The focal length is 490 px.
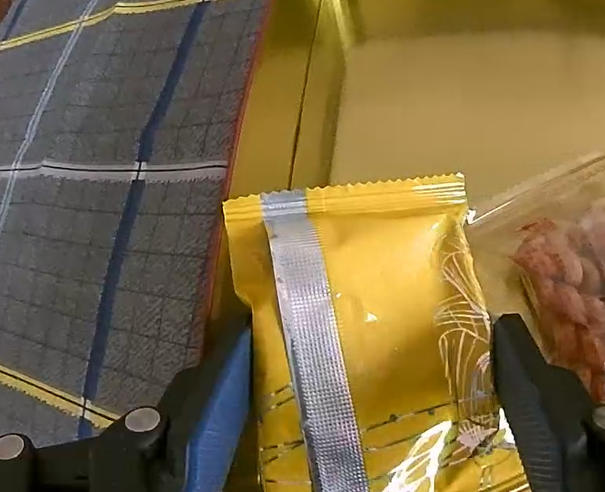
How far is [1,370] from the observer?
0.21 metres

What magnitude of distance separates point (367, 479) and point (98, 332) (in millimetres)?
143

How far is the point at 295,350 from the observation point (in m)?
0.11

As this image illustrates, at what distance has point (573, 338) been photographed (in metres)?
0.12

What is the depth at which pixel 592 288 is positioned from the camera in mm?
120

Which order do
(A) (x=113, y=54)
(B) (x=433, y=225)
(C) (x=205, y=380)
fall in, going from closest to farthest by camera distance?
1. (C) (x=205, y=380)
2. (B) (x=433, y=225)
3. (A) (x=113, y=54)

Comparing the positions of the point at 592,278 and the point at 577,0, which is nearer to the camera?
the point at 592,278

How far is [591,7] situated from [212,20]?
0.19 meters

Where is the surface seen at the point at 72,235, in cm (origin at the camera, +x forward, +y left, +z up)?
(21.8, 11.2, 0.3)

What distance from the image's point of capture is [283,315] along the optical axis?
10.8 centimetres

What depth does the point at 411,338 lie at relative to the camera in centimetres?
10.6

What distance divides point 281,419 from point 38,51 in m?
0.31

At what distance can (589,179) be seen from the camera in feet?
0.47

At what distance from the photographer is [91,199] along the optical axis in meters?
0.22

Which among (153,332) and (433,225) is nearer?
(433,225)

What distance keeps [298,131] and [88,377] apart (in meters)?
0.14

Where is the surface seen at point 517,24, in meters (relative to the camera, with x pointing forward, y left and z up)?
(0.177, -0.090, 0.094)

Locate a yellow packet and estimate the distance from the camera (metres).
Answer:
[378,374], 0.104 metres
